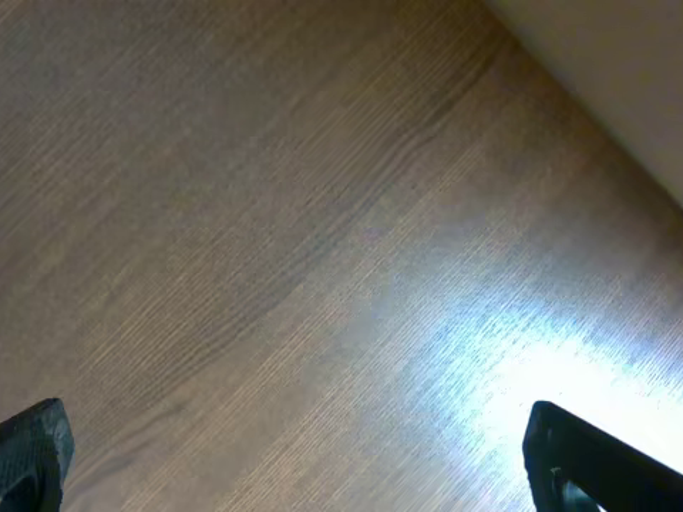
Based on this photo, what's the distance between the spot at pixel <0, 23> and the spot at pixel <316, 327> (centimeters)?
30.8 cm
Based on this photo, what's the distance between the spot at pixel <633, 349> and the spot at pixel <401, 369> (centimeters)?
19.2 cm
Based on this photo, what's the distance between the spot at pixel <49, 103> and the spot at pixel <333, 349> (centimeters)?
26.7 cm
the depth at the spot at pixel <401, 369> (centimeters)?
35.0 cm
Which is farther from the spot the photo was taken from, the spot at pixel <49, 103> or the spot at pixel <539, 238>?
the spot at pixel <539, 238>
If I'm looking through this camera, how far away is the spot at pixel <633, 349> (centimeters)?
38.9 cm
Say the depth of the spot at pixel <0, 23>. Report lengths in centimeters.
29.7 cm
